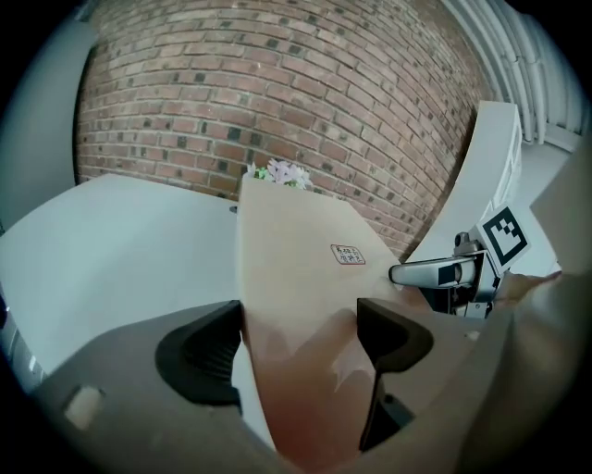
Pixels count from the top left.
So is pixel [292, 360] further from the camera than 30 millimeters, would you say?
yep

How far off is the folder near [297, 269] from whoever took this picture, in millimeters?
approx. 112 millimeters

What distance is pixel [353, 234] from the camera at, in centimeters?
approx. 16.5 centimeters

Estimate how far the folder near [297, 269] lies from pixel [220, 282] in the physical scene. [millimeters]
approx. 174 millimeters

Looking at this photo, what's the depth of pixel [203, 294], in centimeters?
approx. 18.4 centimeters

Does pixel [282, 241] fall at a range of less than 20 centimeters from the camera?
yep

